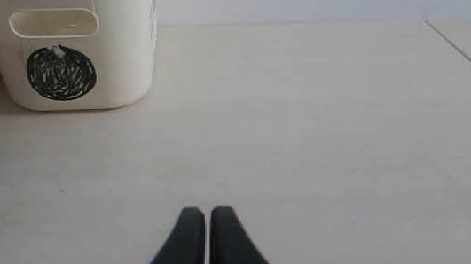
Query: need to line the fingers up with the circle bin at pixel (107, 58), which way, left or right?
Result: left
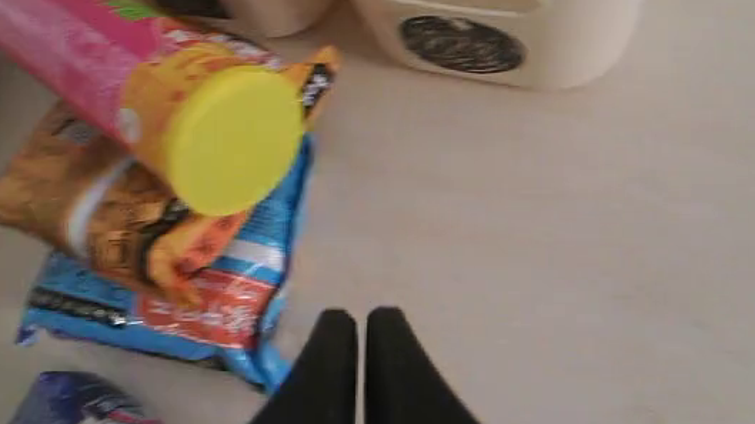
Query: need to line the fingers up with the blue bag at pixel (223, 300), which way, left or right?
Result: left
